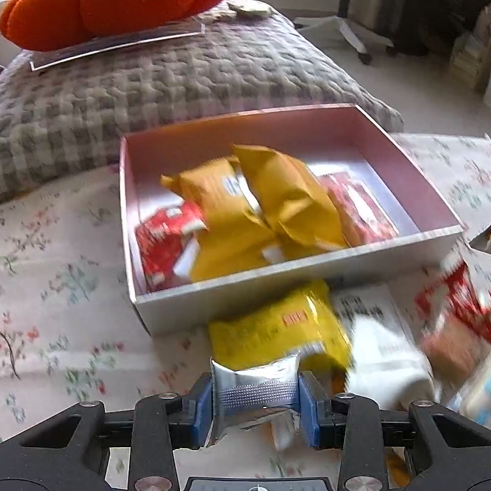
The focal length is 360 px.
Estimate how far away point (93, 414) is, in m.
0.085
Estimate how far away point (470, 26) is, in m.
1.198
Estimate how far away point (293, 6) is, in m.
1.684
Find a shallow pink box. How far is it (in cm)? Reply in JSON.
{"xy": [334, 138], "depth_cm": 37.3}
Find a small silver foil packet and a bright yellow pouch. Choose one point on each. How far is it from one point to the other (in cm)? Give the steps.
Small silver foil packet: pixel (249, 397), depth ≈ 13.8 cm
Bright yellow pouch: pixel (297, 208), depth ≈ 24.2 cm
Offset in the image plane ≈ 10.4 cm
Depth offset = 24.2 - 13.8 = 10.4 cm
Straight-line distance = √(offset in the image plane² + depth offset²) = √(10.4² + 10.4²) = 14.7 cm
